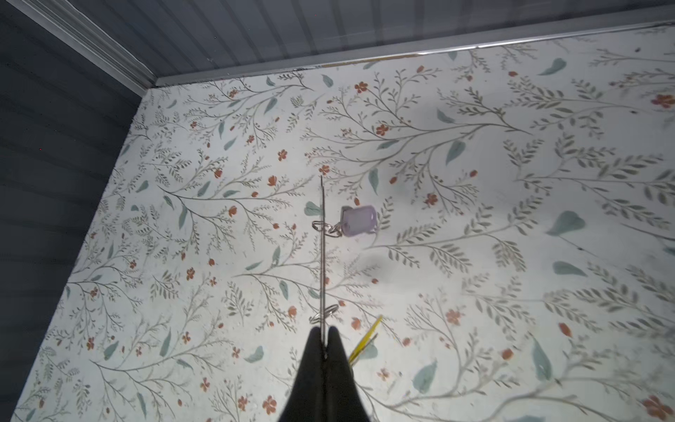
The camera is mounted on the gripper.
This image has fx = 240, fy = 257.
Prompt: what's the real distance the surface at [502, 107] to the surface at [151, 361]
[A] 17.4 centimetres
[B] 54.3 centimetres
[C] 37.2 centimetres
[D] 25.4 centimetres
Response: [B]

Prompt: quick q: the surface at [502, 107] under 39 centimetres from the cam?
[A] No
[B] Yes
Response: [B]

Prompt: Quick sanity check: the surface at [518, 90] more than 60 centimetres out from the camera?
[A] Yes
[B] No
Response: [B]

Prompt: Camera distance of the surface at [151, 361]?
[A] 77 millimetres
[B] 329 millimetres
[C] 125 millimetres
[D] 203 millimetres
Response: [B]

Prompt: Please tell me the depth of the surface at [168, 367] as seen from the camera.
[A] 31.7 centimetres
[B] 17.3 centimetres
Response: [A]

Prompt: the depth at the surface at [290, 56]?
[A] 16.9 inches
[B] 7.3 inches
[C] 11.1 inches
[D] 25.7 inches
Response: [A]

